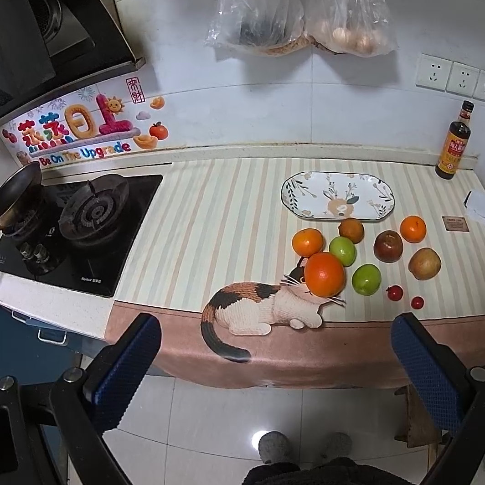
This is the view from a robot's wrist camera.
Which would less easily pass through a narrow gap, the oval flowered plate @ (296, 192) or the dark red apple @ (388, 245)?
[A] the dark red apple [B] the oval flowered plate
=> B
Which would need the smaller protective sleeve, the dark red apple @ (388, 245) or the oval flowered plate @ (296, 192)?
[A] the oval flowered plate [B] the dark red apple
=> B
